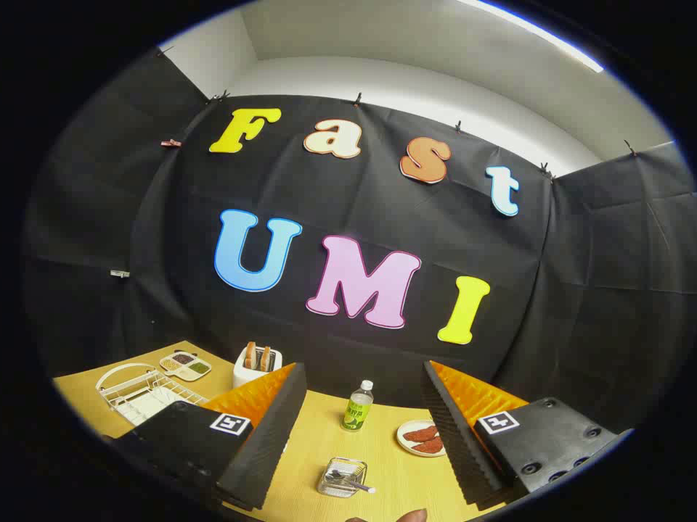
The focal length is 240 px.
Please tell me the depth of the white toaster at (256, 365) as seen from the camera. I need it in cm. roughly 52.7cm
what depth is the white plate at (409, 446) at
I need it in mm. roughly 402mm
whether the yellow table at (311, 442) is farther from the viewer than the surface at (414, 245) no
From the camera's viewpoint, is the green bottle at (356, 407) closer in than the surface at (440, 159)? yes
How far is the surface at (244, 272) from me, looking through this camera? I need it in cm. roughly 78.6cm
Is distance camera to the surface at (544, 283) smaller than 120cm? yes
